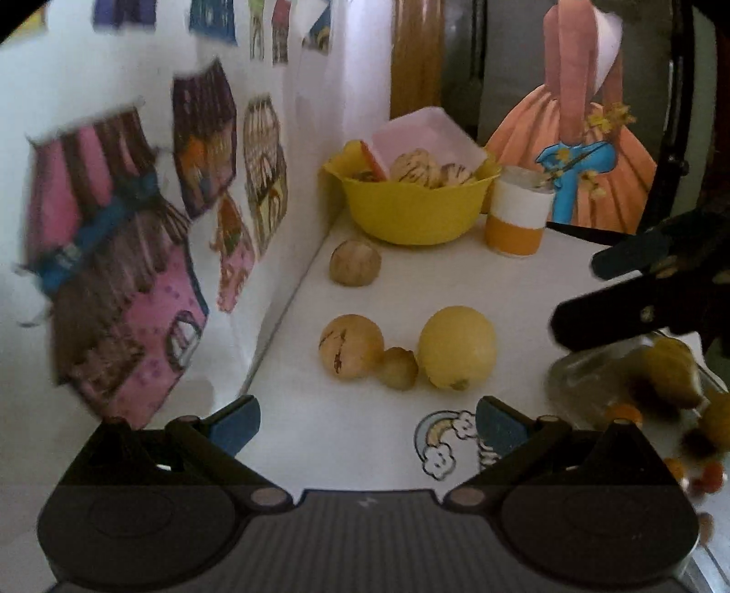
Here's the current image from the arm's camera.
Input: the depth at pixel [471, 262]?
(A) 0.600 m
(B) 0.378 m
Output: B
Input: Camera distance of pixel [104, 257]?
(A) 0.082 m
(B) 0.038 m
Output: A
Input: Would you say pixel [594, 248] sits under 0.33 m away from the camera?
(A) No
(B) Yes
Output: A
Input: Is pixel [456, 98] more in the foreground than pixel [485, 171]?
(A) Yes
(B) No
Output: B
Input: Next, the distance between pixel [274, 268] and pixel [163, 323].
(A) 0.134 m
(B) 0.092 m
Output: A
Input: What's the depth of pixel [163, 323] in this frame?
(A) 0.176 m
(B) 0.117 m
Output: B
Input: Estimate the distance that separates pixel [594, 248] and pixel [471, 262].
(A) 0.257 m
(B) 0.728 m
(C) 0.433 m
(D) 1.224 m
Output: A
